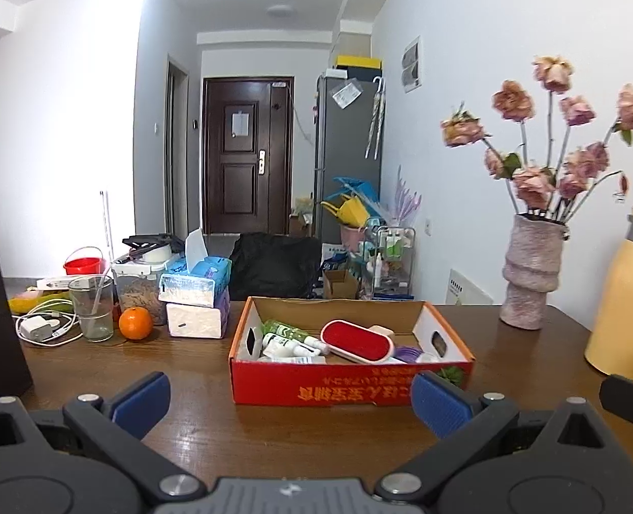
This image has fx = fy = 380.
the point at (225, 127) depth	463.2 centimetres
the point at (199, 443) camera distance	39.0 centimetres
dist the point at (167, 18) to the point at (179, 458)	382.3 centimetres
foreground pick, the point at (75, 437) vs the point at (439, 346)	the point at (75, 437)
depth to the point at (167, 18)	292.7 centimetres
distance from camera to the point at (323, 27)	394.6 centimetres
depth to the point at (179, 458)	35.9 centimetres
